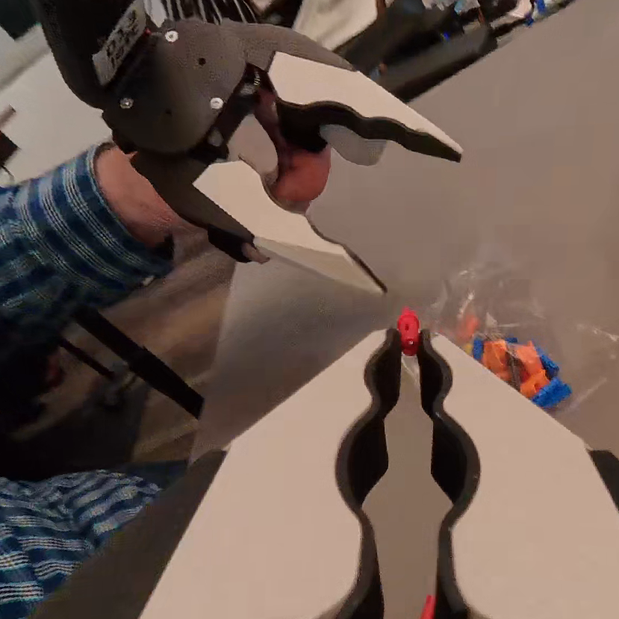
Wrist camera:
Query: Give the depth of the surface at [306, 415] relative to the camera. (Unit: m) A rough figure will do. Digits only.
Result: 0.10
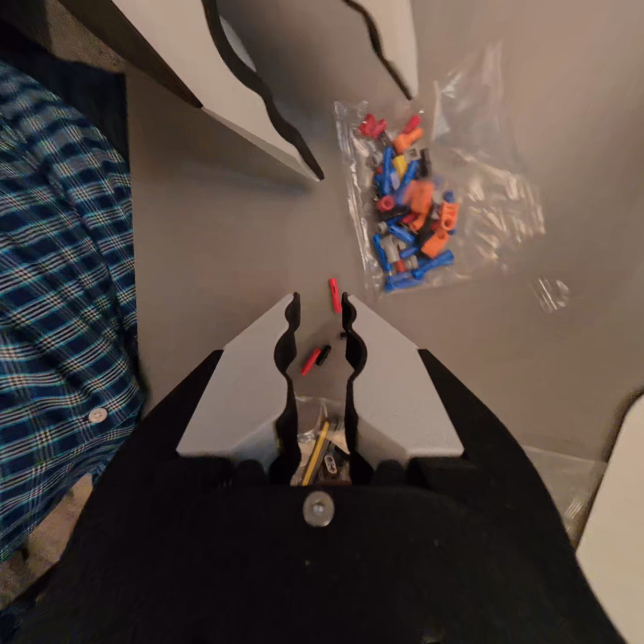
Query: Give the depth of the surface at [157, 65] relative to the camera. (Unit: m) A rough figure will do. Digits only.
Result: 0.10
